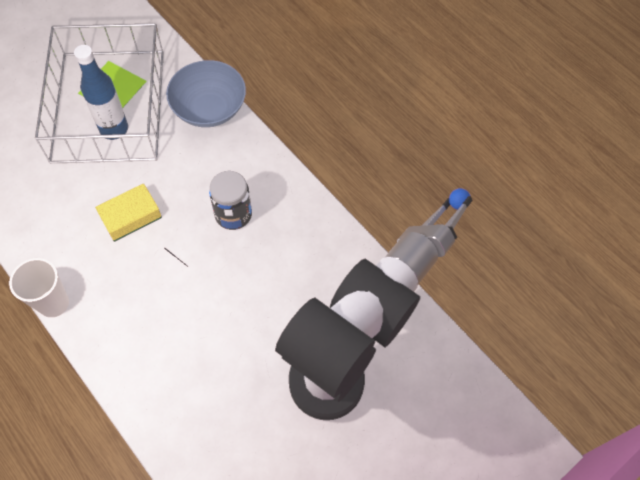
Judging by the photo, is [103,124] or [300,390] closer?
[300,390]

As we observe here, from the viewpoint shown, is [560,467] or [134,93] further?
[134,93]

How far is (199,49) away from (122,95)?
123.4 centimetres

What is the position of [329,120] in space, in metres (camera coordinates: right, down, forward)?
(0.033, -0.417, 2.571)

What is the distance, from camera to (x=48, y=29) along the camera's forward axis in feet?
5.29

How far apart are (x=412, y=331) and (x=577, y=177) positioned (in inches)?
55.65

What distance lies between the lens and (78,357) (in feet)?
4.22

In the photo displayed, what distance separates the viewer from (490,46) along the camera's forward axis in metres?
2.73

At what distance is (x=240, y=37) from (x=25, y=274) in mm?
1688

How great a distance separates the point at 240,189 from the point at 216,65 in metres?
0.34

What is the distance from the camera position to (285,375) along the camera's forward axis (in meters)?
1.28

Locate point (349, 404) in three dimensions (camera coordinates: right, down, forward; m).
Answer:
(0.049, 0.273, 1.223)

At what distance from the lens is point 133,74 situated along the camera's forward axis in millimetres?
1558

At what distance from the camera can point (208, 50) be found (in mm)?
2700

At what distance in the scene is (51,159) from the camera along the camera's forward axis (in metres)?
1.46

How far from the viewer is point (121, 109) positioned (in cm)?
144.5
